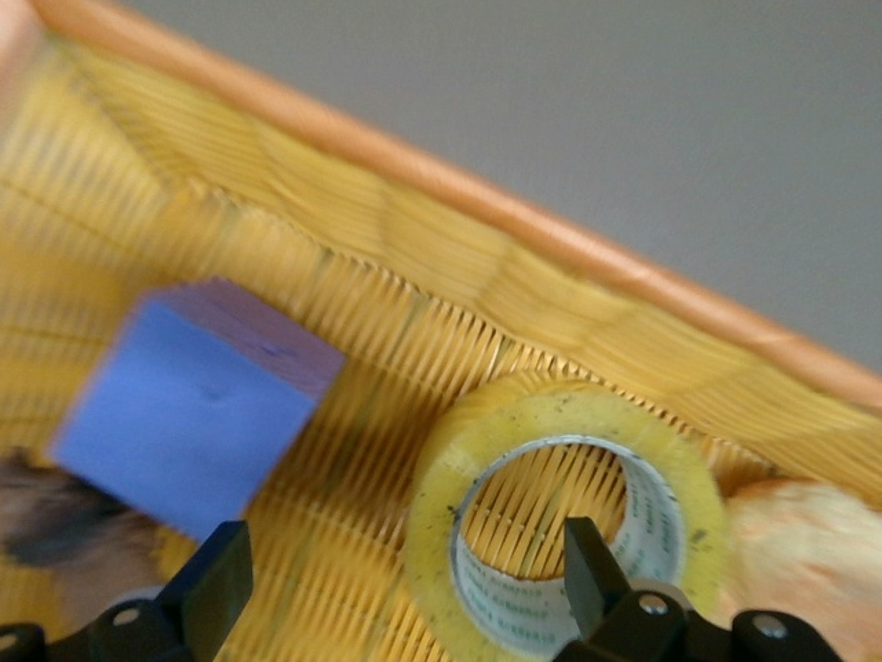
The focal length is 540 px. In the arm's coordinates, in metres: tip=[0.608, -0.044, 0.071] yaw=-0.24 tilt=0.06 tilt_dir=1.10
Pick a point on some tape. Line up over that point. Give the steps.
Tape: pixel (441, 483)
Where the gripper would land: (411, 508)
Offset right in the picture ≈ 0.010 m
Offset up in the picture ≈ 0.010 m
Picture right, in the arm's axes = (cos(yaw), sin(yaw)) = (cos(-0.24), sin(-0.24)) = (0.971, -0.238)
Picture up, in the arm's axes = (-sin(yaw), cos(yaw)) = (0.238, 0.971)
Move = offset right · picture right + offset up · picture up = 0.010 · (0.971, -0.238) + 0.010 · (0.238, 0.971) = (0.012, 0.007) m
Target = tip + move = (0.608, -0.044) + (0.012, 0.007) = (0.620, -0.037) m
Distance to move = √(0.012² + 0.007²) = 0.014 m
Lined up to begin with (within 0.02 m)? 0.014 < 0.02, so yes
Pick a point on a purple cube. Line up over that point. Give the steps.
Purple cube: pixel (193, 400)
Where the gripper would land: (411, 508)
Offset right in the picture ≈ -0.066 m
Offset up in the picture ≈ 0.040 m
Picture right, in the arm's axes = (cos(yaw), sin(yaw)) = (cos(-0.24), sin(-0.24)) = (0.971, -0.238)
Picture up, in the arm's axes = (-sin(yaw), cos(yaw)) = (0.238, 0.971)
Move = offset right · picture right + offset up · picture up = -0.066 · (0.971, -0.238) + 0.040 · (0.238, 0.971) = (-0.055, 0.055) m
Target = tip + move = (0.608, -0.044) + (-0.055, 0.055) = (0.553, 0.011) m
Distance to move = √((-0.055)² + 0.055²) = 0.078 m
Lined up to begin with (within 0.02 m)? 0.078 ≥ 0.02, so no
